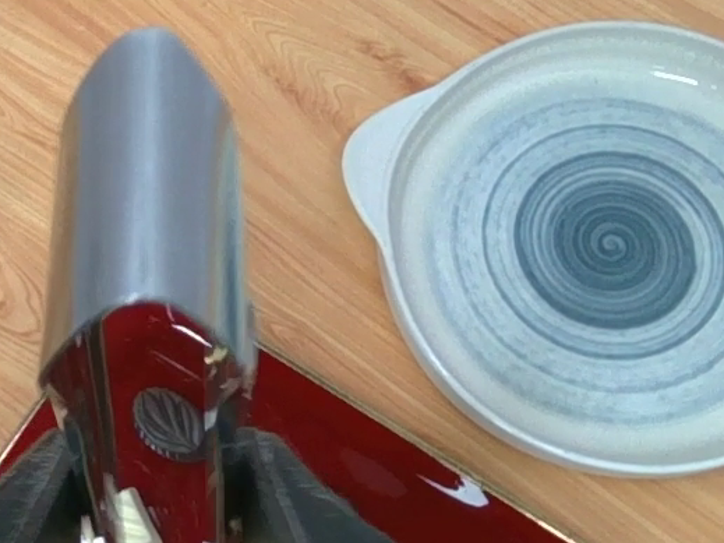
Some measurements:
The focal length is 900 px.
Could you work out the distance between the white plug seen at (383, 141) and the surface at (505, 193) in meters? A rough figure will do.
No white plug in view, so I can't say.
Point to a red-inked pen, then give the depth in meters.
I'd need a view that shows the red-inked pen, and this one doesn't.
